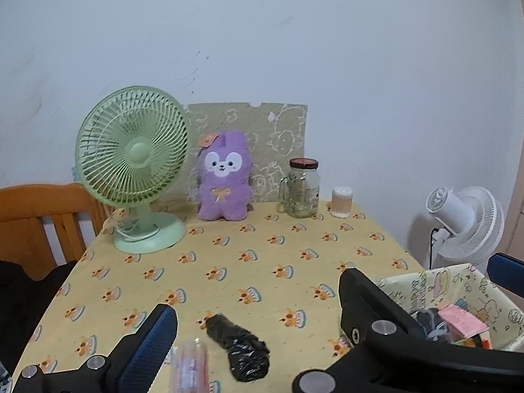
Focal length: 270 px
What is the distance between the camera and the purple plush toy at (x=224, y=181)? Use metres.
0.609m
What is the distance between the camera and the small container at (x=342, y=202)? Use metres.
0.674m
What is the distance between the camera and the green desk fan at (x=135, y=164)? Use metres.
0.385m
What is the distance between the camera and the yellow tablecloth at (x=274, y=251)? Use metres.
0.531m
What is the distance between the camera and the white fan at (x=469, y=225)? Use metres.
0.687m
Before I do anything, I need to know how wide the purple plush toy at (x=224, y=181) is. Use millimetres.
124mm
